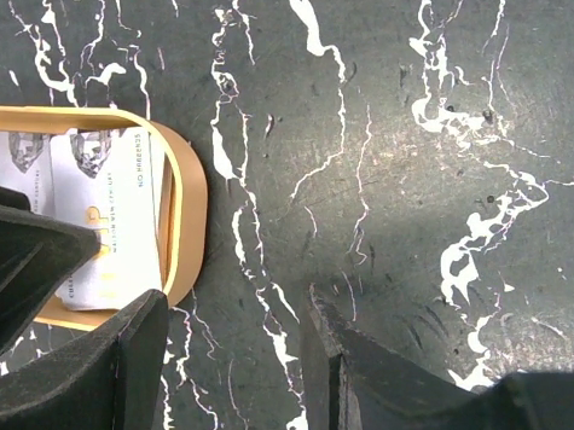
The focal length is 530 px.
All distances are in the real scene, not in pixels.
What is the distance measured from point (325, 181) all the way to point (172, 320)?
108 millimetres

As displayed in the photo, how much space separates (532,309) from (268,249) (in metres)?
0.122

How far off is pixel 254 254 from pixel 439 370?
0.338 feet

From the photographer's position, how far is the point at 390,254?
0.248 meters

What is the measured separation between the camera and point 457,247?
9.50 inches

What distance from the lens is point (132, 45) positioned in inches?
10.79

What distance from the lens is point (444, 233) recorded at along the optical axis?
0.795 ft

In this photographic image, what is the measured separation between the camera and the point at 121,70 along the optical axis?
0.905ft

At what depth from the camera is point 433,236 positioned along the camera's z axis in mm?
243

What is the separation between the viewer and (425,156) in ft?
0.799

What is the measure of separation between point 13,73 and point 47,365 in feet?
0.842

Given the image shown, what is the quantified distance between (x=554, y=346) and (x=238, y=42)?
0.203m

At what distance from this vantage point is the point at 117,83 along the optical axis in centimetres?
27.6

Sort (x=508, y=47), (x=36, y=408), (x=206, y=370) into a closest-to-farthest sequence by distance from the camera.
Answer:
(x=36, y=408)
(x=508, y=47)
(x=206, y=370)

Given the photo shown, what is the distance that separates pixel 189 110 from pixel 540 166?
0.546ft

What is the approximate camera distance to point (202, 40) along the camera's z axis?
266mm

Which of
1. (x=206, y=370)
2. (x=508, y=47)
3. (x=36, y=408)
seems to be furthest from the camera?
(x=206, y=370)

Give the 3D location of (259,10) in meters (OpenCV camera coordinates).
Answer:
(-0.014, -0.099, 0.259)

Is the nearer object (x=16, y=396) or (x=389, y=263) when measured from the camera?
(x=16, y=396)

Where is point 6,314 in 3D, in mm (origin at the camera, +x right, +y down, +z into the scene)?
(-114, 41, 205)

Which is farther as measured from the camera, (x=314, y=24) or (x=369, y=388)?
(x=314, y=24)

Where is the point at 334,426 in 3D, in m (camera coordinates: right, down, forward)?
(0.008, 0.035, 0.086)
